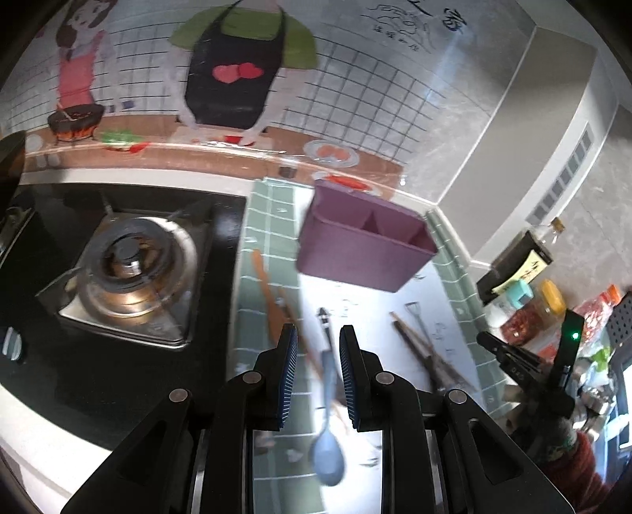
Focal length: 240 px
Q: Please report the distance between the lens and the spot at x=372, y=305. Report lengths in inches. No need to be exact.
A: Close to 14 inches.
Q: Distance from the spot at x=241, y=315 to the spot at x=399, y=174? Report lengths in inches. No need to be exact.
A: Approximately 18 inches.
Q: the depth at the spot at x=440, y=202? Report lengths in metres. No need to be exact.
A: About 0.57 metres.
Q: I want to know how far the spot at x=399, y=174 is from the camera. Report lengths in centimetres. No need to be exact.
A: 51 centimetres or so.
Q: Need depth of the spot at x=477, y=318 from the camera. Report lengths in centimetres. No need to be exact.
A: Depth: 40 centimetres.
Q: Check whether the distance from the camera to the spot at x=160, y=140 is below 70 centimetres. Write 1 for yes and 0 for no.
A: 1
